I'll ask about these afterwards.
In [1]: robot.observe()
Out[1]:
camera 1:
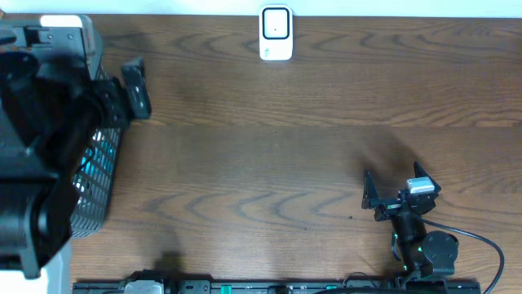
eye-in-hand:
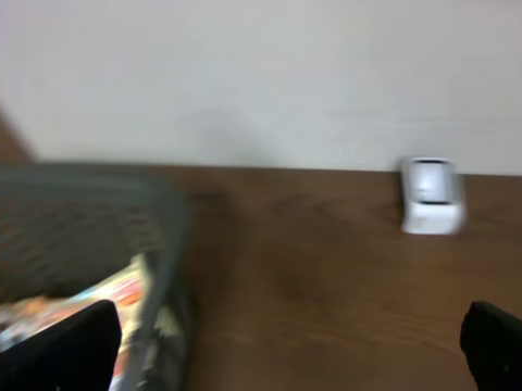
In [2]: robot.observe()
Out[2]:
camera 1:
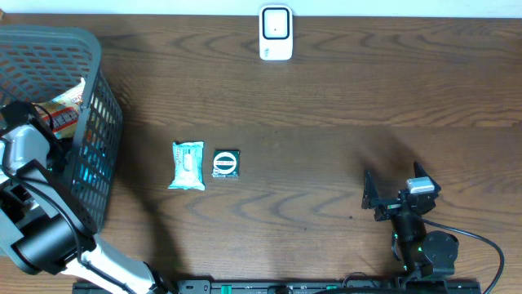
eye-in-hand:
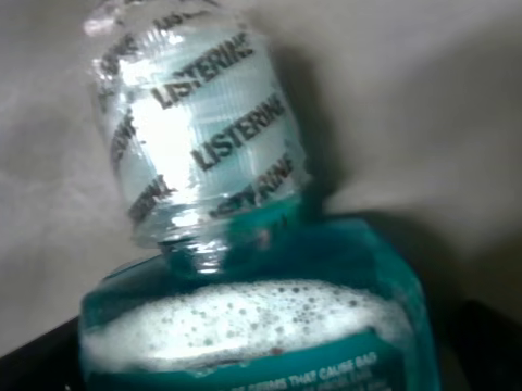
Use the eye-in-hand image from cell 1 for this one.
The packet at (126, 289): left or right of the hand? It's left for the packet at (126, 289).
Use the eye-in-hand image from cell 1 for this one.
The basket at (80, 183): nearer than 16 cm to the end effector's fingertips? No.
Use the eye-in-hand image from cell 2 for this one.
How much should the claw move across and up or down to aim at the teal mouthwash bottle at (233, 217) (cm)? Slide 1.0 cm left and 3.9 cm up.
